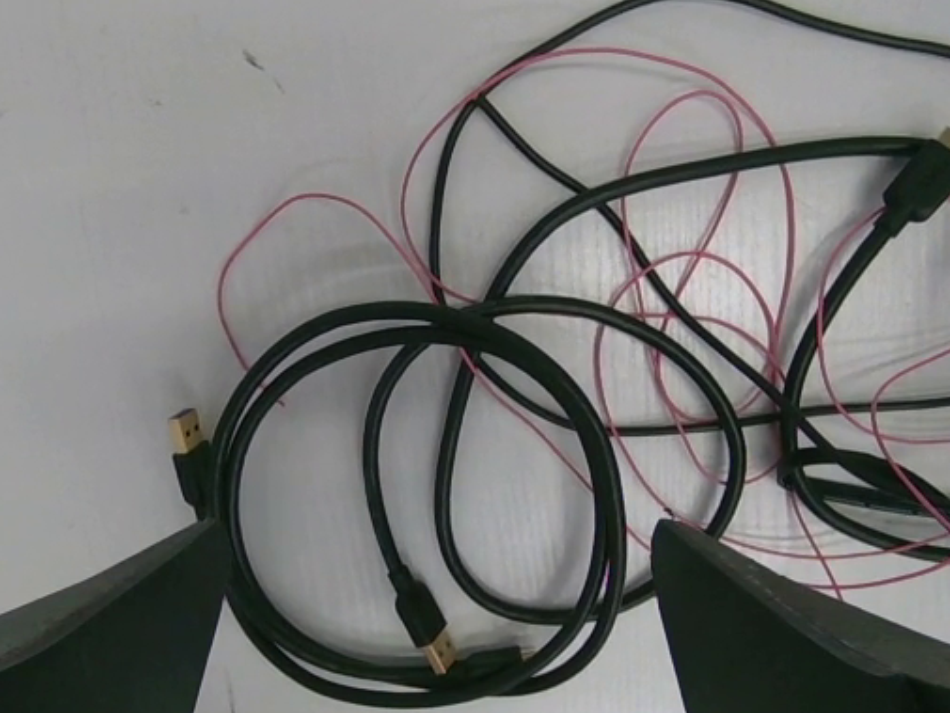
What lateral offset separates the black USB plug at pixel x=926, y=181 from the gripper's fingertips?
right 14.2cm
what depth is the black USB plug at pixel x=926, y=181 at
around 21.3cm
